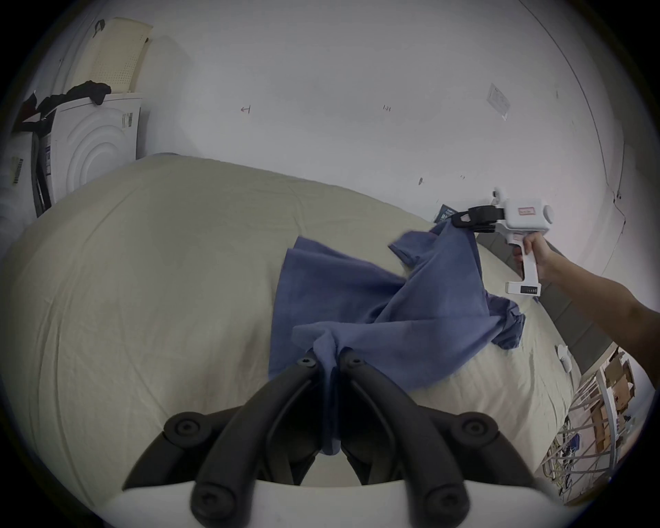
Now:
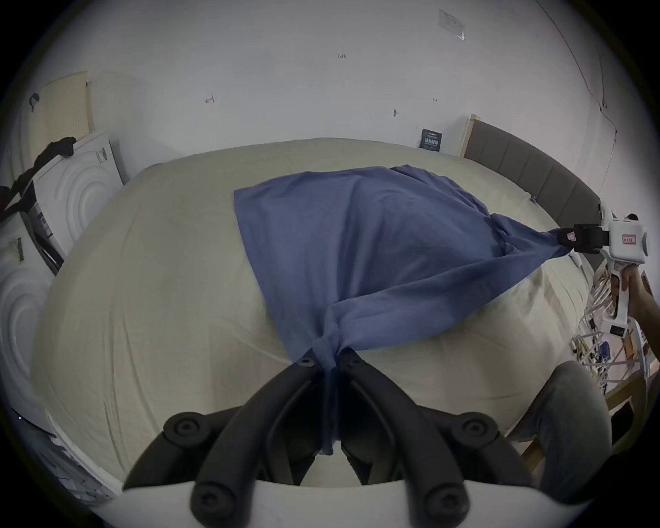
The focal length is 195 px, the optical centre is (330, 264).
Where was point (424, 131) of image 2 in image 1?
[443, 206]
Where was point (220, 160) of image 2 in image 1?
[230, 176]
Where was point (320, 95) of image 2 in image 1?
[353, 142]
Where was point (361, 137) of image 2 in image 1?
[380, 197]
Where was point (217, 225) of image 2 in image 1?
[187, 258]
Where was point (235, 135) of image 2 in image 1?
[257, 155]
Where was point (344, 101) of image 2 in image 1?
[374, 155]
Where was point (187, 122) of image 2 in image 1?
[216, 124]
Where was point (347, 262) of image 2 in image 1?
hidden
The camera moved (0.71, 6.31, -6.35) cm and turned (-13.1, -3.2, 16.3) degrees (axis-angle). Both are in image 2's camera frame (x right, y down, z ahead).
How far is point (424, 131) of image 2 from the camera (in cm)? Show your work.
In image 1: (443, 206)
Lens distortion: too large to triangulate
Depth ≈ 94.2 cm
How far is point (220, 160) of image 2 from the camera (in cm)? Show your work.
In image 1: (230, 176)
Lens distortion: too large to triangulate
Depth ≈ 56.9 cm
